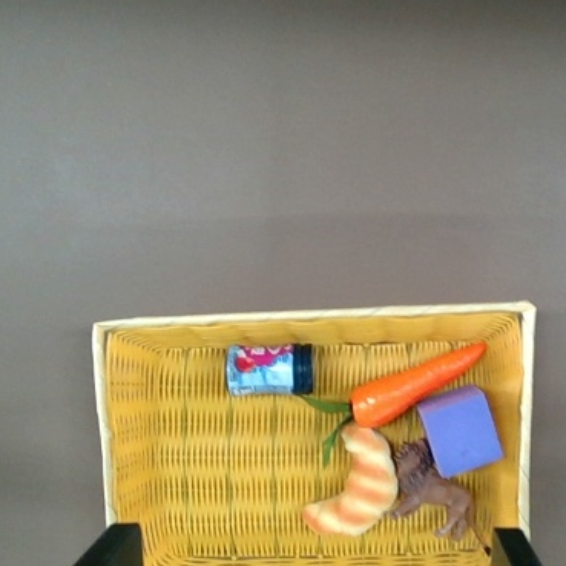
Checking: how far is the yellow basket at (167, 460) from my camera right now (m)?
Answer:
0.589 m
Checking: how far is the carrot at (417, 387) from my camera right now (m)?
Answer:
0.557 m
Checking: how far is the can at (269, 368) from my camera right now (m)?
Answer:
0.536 m
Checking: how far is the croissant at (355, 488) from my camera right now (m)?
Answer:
0.567 m
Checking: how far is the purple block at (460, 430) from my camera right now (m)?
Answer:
0.542 m
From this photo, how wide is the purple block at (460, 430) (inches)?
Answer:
2.4 in
